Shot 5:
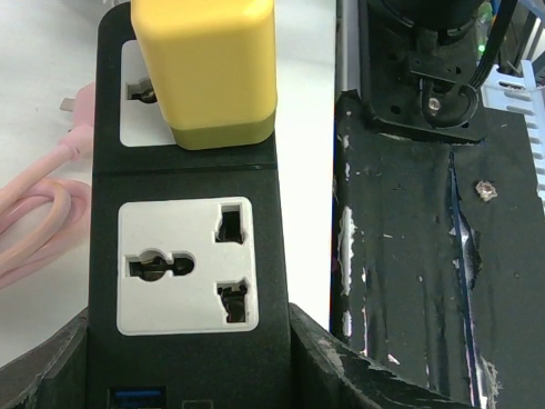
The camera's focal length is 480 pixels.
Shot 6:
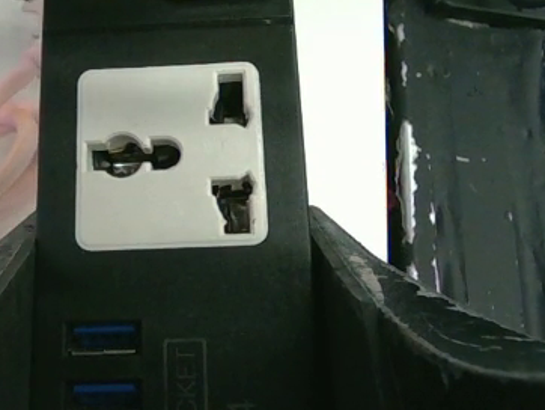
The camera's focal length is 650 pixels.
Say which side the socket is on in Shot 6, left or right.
left

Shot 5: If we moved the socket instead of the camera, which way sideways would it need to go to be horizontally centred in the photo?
right

